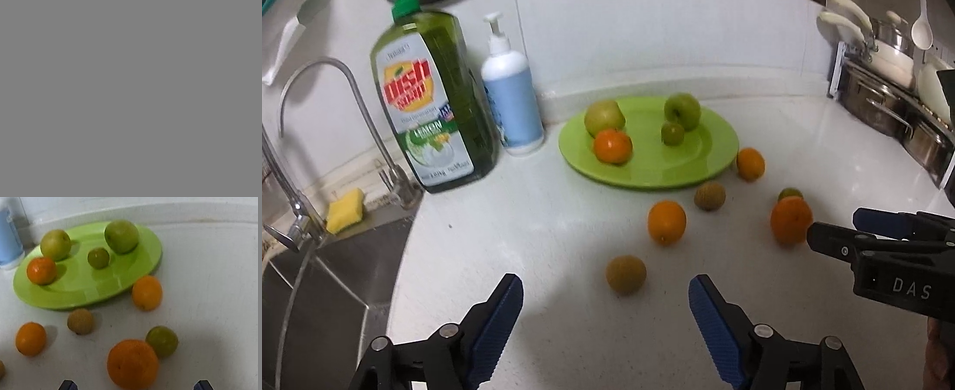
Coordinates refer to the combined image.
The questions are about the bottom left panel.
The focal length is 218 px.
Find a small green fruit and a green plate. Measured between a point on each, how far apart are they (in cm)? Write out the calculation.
Small green fruit: pixel (161, 341), depth ≈ 17.9 cm
Green plate: pixel (142, 266), depth ≈ 26.2 cm
Offset in the image plane ≈ 8.7 cm
Depth offset = 26.2 − 17.9 = 8.3 cm
Straight-line distance = √(offset in the image plane² + depth offset²) = √(8.7² + 8.3²) = 12.0 cm
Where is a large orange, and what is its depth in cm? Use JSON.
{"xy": [133, 365], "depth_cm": 15.5}
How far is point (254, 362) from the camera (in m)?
0.179
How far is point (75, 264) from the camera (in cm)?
30.9
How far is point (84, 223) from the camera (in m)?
0.370
